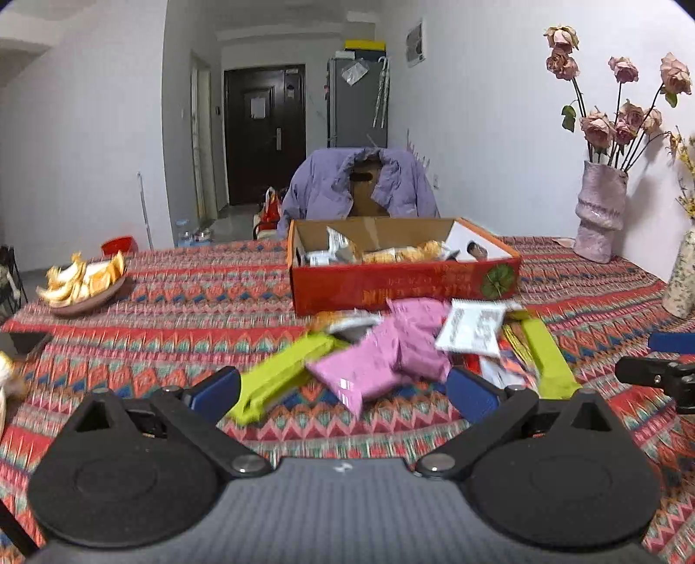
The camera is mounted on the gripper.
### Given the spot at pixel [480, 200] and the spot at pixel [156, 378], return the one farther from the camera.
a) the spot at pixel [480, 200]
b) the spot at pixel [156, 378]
a) the spot at pixel [480, 200]

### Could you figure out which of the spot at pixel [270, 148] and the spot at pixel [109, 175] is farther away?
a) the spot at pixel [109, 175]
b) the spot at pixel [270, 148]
b) the spot at pixel [270, 148]

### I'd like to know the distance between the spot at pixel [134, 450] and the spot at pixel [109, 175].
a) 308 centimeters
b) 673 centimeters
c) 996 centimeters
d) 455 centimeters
a) 308 centimeters

